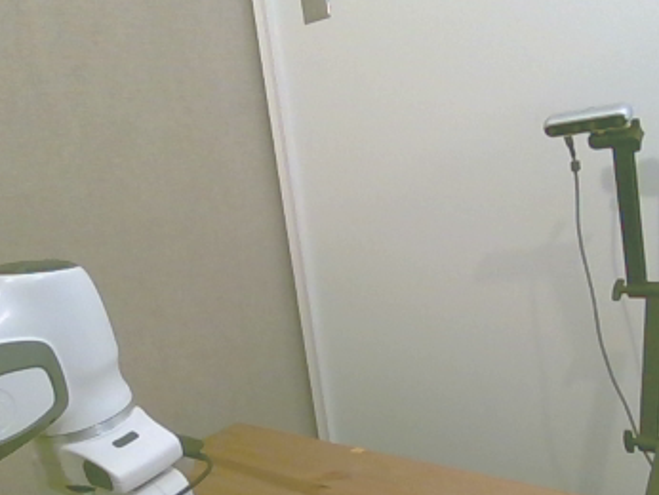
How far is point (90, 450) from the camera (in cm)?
59.7
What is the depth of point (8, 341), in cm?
54.1
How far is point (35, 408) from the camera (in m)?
0.54
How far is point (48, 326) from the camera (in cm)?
56.6
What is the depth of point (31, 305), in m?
0.56
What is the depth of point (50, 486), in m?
0.70
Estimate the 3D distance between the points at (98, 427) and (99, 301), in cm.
10.0
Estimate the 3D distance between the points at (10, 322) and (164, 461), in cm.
15.6
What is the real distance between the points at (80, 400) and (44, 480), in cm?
15.2
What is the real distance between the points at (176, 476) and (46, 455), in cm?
10.6
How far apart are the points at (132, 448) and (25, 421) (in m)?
0.09
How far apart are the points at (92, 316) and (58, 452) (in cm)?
11.2
